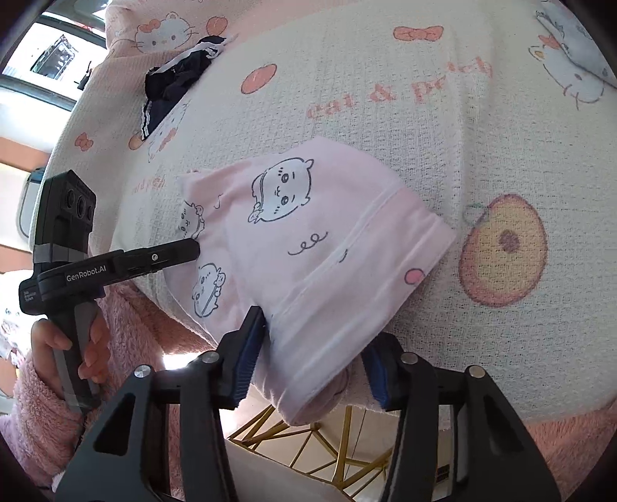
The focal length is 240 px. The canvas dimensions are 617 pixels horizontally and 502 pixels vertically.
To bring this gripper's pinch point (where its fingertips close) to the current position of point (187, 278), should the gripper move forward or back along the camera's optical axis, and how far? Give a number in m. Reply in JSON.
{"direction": "forward", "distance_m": 0.048}

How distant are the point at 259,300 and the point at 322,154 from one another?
90mm

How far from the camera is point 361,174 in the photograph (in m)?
0.114

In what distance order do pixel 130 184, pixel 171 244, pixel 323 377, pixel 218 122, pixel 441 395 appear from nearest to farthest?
pixel 441 395 < pixel 323 377 < pixel 171 244 < pixel 218 122 < pixel 130 184

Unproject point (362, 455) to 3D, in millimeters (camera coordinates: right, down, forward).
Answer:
(226, 780, 661)

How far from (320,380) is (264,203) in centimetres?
10.5

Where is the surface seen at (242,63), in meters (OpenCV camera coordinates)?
(-0.091, -0.283, 0.259)

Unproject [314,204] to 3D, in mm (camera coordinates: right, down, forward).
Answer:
(5, -27, 123)

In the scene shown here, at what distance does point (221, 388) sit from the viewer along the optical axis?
6.7 centimetres

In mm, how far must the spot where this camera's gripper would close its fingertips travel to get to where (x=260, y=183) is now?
91

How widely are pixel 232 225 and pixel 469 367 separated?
0.511 ft

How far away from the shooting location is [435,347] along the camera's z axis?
10.5 centimetres

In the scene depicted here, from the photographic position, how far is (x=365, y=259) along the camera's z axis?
9.4 centimetres

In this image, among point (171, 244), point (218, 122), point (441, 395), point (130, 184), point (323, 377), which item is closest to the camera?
point (441, 395)

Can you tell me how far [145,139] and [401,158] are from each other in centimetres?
53.1

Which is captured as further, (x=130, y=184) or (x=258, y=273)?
(x=130, y=184)

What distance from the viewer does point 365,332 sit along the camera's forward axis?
8.7 cm

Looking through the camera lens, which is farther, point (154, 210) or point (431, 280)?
point (154, 210)

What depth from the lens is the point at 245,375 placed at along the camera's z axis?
0.080 metres

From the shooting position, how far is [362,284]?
0.093 m

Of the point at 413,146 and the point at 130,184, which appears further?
the point at 130,184

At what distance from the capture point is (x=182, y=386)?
0.203 ft

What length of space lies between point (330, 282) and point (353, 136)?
0.112 metres

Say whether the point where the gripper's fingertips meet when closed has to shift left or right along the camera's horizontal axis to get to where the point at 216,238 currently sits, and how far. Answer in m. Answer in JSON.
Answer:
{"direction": "left", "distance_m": 0.067}

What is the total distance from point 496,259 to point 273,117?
211 millimetres

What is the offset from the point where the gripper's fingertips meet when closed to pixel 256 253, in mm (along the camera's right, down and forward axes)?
(-29, -38, 5)

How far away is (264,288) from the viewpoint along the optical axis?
121 mm
